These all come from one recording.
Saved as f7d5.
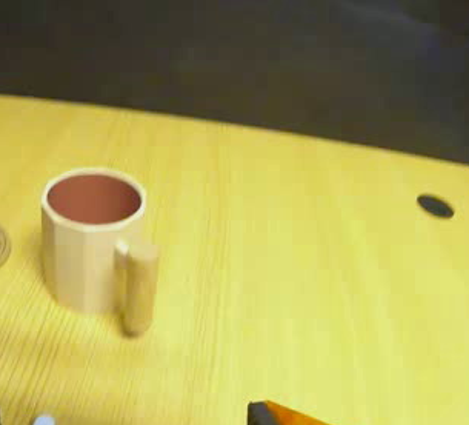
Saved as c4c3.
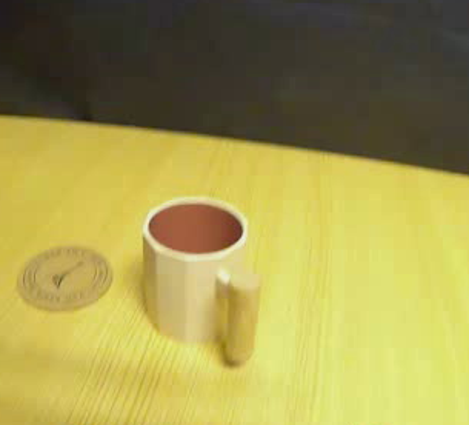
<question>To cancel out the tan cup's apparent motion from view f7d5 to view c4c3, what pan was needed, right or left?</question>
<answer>right</answer>
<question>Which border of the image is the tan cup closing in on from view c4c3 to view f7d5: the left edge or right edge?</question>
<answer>left edge</answer>
